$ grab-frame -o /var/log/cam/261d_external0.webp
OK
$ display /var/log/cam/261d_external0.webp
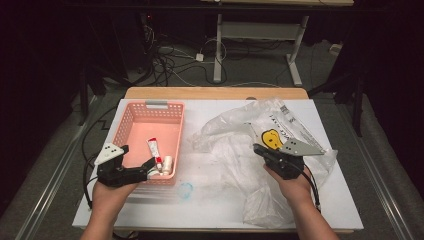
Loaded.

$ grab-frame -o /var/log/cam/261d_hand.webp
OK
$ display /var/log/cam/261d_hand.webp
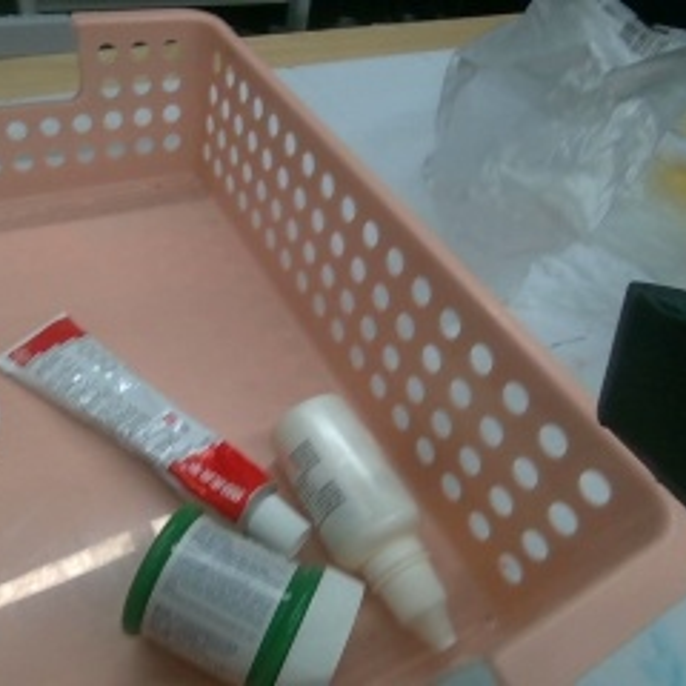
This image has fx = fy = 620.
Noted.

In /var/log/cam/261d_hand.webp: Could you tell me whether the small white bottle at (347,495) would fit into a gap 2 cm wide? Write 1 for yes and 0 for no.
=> 0
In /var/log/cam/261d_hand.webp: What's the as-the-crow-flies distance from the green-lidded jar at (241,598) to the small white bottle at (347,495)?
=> The real-world distance between the green-lidded jar at (241,598) and the small white bottle at (347,495) is approximately 4.9 cm.
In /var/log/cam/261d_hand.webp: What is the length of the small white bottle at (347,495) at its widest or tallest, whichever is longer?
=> Along its longest axis, the small white bottle at (347,495) measures 8.4 cm.
